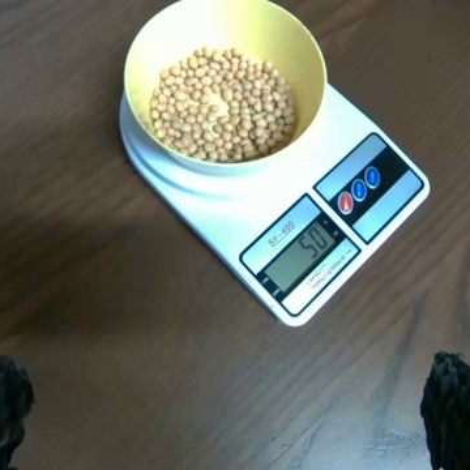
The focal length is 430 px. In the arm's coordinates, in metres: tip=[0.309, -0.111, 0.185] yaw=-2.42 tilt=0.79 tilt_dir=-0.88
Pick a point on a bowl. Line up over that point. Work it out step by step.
Bowl: pixel (251, 25)
Where the gripper would land: (219, 383)
Gap right in the image: about 0.018 m
Gap up in the image: about 0.231 m
Image right, in the arm's axes = (cos(yaw), sin(yaw)) = (cos(-2.42), sin(-2.42)) = (-0.751, -0.661)
Image up, in the arm's axes = (-sin(yaw), cos(yaw)) = (0.661, -0.751)
Move = gap right * image right + gap up * image up = 0.018 * (-0.751, -0.661) + 0.231 * (0.661, -0.751) = (0.139, -0.185) m
Goal = tip + move = (0.309, -0.111) + (0.139, -0.185) = (0.448, -0.296) m
Distance to move = sqrt(0.139^2 + (-0.185)^2) = 0.231 m
Lined up to begin with (within 0.02 m)? 0.231 >= 0.02, so no
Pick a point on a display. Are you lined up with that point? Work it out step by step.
Display: pixel (312, 243)
Where the gripper would land: (219, 383)
Gap right in the image: about 0.062 m
Gap up in the image: about 0.090 m
Image right, in the arm's axes = (cos(yaw), sin(yaw)) = (cos(-2.42), sin(-2.42)) = (-0.751, -0.661)
Image up, in the arm's axes = (-sin(yaw), cos(yaw)) = (0.661, -0.751)
Move = gap right * image right + gap up * image up = 0.062 * (-0.751, -0.661) + 0.090 * (0.661, -0.751) = (0.013, -0.109) m
Goal = tip + move = (0.309, -0.111) + (0.013, -0.109) = (0.322, -0.220) m
Distance to move = sqrt(0.013^2 + (-0.109)^2) = 0.110 m
Lined up (within 0.02 m)? 0.110 >= 0.02, so no
